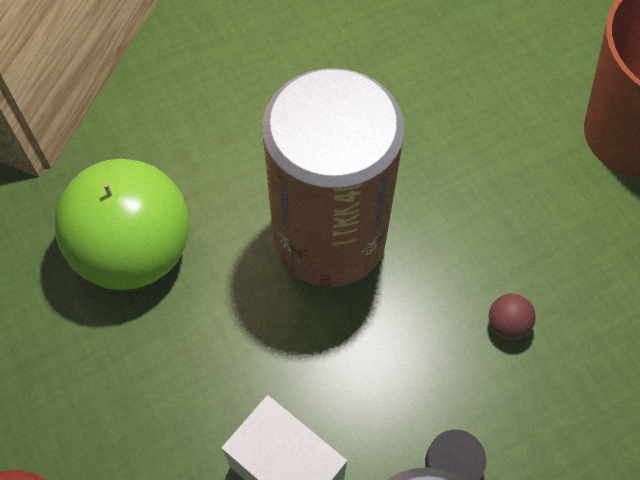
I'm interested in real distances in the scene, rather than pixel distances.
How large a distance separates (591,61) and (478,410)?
25.1 centimetres

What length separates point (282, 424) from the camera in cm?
40.6

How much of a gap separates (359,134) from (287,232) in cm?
7.7

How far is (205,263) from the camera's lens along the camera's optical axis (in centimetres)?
49.3

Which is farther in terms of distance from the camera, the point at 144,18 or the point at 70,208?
the point at 144,18

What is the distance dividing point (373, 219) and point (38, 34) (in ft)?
0.680

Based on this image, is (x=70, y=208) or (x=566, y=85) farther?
(x=566, y=85)

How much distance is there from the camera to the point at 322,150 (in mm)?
384

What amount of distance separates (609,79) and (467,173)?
3.95 inches

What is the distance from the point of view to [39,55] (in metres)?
0.465

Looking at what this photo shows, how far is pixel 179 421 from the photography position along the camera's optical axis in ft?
1.482

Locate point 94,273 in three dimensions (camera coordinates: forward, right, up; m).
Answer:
(0.444, -0.118, -0.018)

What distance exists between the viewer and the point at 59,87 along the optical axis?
0.497 metres

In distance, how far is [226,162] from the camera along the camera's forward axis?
523 mm

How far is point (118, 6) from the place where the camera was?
1.739 ft

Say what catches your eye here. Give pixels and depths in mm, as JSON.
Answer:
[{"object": "cap", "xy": [457, 454], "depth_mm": 431}, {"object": "can", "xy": [331, 173], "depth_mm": 378}]

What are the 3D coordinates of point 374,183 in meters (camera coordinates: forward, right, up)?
(0.389, 0.025, 0.026)

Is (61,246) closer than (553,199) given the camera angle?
Yes
